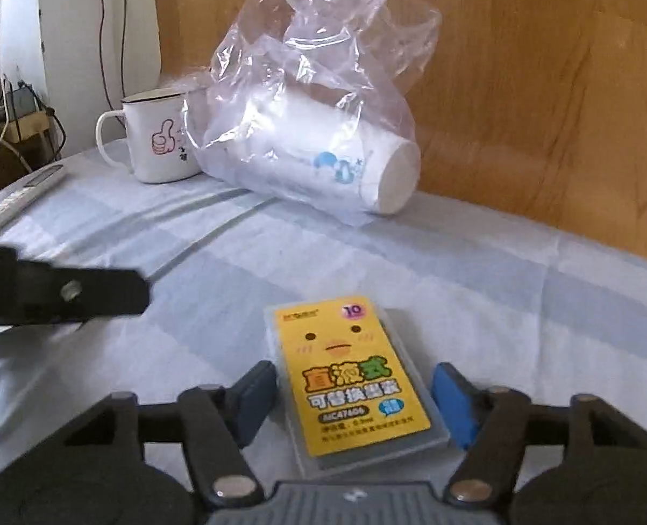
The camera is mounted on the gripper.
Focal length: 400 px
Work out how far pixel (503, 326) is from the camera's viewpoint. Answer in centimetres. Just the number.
18.6

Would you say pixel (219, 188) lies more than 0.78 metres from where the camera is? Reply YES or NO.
NO

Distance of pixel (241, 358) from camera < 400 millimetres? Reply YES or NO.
YES

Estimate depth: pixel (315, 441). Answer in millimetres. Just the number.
115

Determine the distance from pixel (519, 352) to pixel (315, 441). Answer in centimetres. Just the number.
11.1

